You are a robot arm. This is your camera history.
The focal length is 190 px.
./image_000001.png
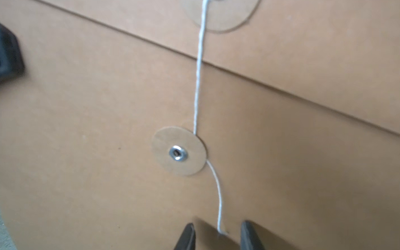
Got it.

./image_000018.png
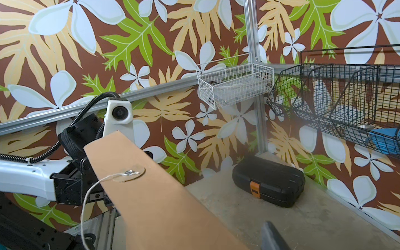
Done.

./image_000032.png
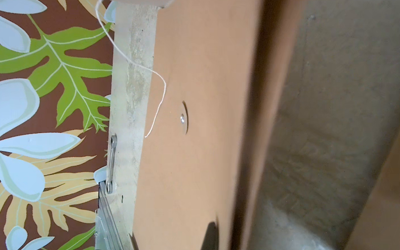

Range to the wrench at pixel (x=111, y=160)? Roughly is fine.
434mm
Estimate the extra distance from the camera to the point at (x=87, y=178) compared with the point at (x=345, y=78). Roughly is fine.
456mm
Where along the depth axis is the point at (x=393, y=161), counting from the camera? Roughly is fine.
67mm
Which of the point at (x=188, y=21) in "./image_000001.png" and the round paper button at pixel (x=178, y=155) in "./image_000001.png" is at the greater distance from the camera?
the round paper button at pixel (x=178, y=155) in "./image_000001.png"
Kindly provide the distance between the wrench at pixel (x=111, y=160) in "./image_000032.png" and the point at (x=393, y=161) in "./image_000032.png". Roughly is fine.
457mm
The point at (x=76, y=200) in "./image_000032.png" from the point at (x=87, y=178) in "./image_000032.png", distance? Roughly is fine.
63mm
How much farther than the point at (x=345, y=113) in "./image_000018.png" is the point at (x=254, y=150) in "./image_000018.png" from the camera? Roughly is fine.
483mm
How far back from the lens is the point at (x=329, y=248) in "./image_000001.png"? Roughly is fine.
82mm
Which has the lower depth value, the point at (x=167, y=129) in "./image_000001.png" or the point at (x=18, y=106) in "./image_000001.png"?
the point at (x=167, y=129) in "./image_000001.png"
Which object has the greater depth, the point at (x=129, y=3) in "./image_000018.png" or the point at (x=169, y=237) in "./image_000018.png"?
the point at (x=129, y=3) in "./image_000018.png"
